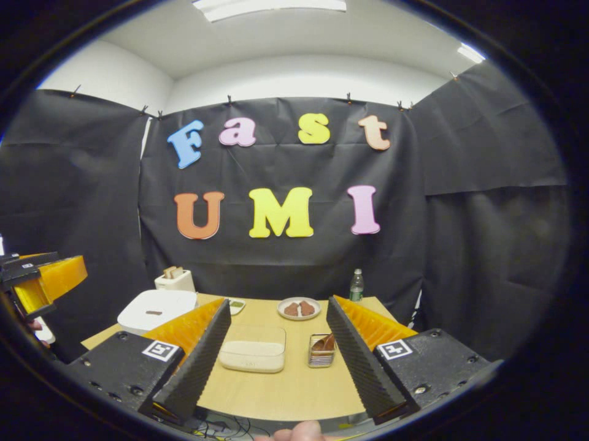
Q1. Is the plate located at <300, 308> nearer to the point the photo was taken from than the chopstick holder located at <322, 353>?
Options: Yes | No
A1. No

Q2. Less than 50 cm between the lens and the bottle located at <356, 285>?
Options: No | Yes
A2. No

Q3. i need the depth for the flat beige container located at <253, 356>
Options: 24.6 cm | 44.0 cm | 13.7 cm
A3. 44.0 cm

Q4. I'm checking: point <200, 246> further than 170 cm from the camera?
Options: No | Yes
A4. No

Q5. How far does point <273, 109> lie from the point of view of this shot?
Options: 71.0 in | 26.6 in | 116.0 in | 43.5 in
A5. 43.5 in

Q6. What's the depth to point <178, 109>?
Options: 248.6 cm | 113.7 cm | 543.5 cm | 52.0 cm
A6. 113.7 cm

